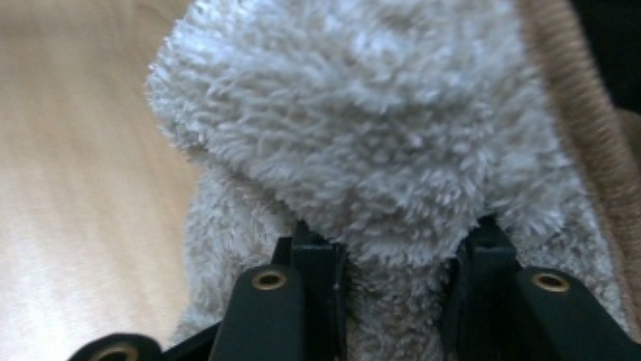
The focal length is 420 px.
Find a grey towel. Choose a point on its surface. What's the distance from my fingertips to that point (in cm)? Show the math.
Where the fingertips would meet: at (376, 221), depth ~ 11.2 cm
Grey towel: at (360, 149), depth ~ 8.1 cm
Forward = object depth - fingertip depth = 8.1 - 11.2 = -3.1 cm
Right of the fingertips ~ -0.6 cm
Down from the fingertips ~ -1.6 cm
Total distance = sqrt(forward**2 + right**2 + down**2) = sqrt((-3.1)**2 + (-0.6)**2 + (-1.6)**2) = 3.5 cm
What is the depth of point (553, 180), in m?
0.091
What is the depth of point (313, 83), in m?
0.082
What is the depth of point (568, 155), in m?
0.090
